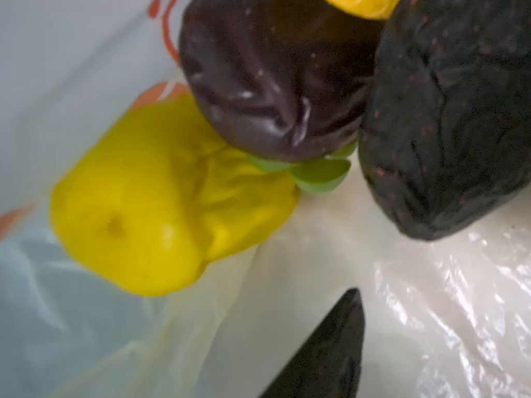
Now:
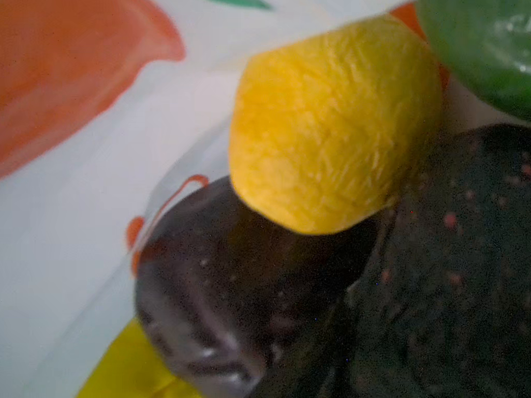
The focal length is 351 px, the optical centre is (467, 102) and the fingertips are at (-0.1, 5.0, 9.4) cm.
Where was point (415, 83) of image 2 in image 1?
out of view
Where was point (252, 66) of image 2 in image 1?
out of view
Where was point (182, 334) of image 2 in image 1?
[224, 74]
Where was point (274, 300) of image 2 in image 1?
[307, 58]
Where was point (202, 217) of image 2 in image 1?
out of view
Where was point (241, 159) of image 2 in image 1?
out of view
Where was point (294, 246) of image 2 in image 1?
[325, 20]
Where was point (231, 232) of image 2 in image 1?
out of view
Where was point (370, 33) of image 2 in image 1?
out of view
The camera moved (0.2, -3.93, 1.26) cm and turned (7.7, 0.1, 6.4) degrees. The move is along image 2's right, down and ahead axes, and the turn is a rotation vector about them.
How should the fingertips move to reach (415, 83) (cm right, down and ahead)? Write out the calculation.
Match in image 1: out of view, so can't triangulate
Estimated depth ≈ 8.1 cm
Right of the camera = (x − centre x) × depth / focal length = (415 − 467) × 8.1 / 351 = -1.2 cm
Down from the camera = (y − centre y) × depth / focal length = (83 − 102) × 8.1 / 351 = -0.4 cm
From the fingertips = (right, down, depth) − fingertips = (-1.2, -0.4, 8.1) − (-0.1, 5.0, 9.4) = (-1.1, -5.4, -1.3) cm
Would the fingertips close on that exact spot? no
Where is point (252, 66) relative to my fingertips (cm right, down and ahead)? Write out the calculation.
Match in image 1: out of view, so can't triangulate
Estimated depth ≈ 7.8 cm
Right of the camera = (x − centre x) × depth / focal length = (252 − 467) × 7.8 / 351 = -4.8 cm
Down from the camera = (y − centre y) × depth / focal length = (66 − 102) × 7.8 / 351 = -0.8 cm
From the fingertips = (right, down, depth) − fingertips = (-4.8, -0.8, 7.8) − (-0.1, 5.0, 9.4) = (-4.7, -5.8, -1.6) cm
Would the fingertips close on that exact spot? no
